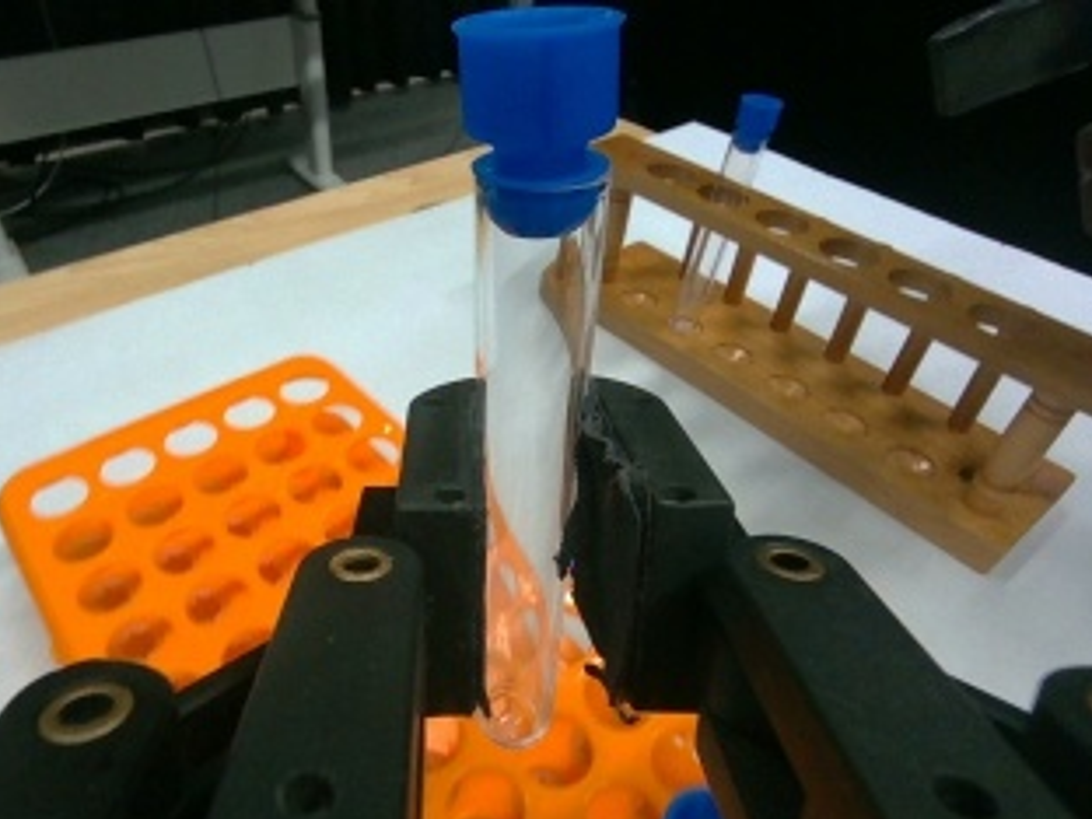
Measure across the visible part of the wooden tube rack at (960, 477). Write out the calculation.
True size ≈ 8.9 cm
Opposite edges: (797, 448), (885, 246)
Size in the image = √((885 − 797)² + (448 − 246)²) = 220 px
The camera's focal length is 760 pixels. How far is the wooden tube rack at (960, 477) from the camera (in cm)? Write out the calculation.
Depth = focal length × true size / size in the image = 760 × 8.9 / 220 = 30.7 cm
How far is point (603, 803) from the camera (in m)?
0.17
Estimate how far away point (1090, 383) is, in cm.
24.0
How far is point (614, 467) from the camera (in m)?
0.08
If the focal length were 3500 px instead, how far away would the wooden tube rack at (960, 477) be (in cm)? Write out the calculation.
Depth = focal length × true size / size in the image = 3500 × 8.9 / 220 = 141.6 cm
